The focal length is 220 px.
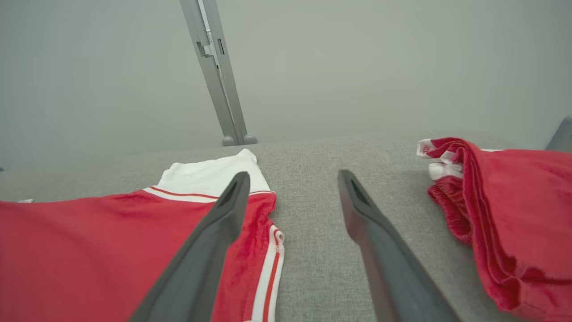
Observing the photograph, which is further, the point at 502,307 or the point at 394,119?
the point at 394,119

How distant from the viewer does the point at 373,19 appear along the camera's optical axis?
0.482 meters

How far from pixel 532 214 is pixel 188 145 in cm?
74.8

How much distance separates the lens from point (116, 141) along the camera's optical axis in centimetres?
71.0

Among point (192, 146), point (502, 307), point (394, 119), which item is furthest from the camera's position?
point (192, 146)

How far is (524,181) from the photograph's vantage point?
0.170 meters

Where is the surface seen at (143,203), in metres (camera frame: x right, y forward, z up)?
(-0.163, 0.246, -0.048)

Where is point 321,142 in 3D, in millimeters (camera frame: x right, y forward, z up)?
(57, 359, 31)

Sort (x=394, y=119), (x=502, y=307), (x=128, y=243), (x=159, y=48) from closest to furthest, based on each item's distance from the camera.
(x=502, y=307)
(x=128, y=243)
(x=159, y=48)
(x=394, y=119)

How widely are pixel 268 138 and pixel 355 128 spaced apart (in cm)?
25.9

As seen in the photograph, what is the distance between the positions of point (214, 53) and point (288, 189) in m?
0.456

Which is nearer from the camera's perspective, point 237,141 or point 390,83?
point 390,83

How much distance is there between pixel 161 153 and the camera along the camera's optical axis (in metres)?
0.377

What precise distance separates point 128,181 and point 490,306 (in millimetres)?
404

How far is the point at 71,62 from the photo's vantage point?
0.567 meters

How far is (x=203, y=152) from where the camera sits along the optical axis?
1.209 feet

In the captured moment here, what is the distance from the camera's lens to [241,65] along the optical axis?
1.828ft

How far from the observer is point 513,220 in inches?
5.75

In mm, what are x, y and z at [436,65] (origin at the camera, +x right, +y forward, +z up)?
(368, 529, 236)

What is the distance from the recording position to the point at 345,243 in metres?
0.192

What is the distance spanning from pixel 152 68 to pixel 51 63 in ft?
0.974

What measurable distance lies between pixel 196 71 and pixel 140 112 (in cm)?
23.2

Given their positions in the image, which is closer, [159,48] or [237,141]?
[159,48]
